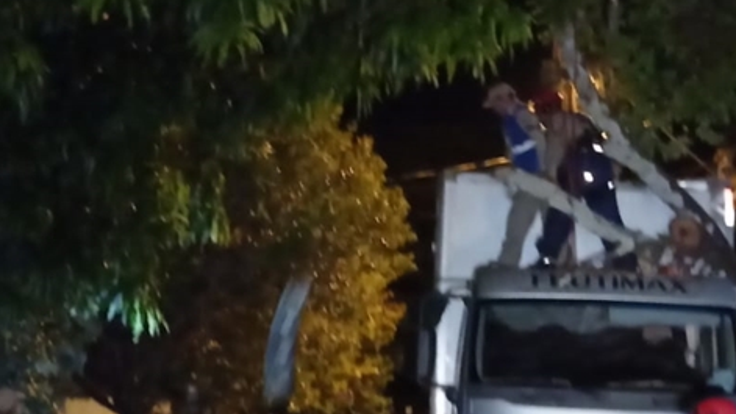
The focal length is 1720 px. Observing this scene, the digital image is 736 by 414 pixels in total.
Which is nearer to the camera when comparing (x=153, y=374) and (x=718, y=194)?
(x=718, y=194)

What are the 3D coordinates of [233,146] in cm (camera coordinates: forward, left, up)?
(1029, 79, 36)

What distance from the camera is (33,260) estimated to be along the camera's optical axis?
1095cm

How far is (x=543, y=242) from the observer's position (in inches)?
537

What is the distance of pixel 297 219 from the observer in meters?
25.5

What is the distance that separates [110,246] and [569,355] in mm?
3857

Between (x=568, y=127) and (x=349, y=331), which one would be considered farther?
(x=349, y=331)

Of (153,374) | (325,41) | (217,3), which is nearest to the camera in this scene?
(217,3)

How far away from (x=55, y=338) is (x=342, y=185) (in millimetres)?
11662

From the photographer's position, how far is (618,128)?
14.0 metres

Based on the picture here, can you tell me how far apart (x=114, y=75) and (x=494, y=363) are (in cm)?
434

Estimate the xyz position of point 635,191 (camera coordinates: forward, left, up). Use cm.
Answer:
(1429, -224, 13)

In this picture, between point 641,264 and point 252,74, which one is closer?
point 252,74

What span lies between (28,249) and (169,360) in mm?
12712

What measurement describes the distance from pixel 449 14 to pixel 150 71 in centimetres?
222

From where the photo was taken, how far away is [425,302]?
12860mm

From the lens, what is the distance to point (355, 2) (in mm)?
8574

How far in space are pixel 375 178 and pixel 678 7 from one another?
16.4 m

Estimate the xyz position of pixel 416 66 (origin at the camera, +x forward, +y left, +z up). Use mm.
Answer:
(8516, -240, 696)

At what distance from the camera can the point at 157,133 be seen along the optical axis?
10.1 meters

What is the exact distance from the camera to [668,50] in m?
14.3

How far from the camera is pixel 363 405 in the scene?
32286 millimetres

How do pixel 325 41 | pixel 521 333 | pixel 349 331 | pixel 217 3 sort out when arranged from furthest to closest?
1. pixel 349 331
2. pixel 521 333
3. pixel 325 41
4. pixel 217 3
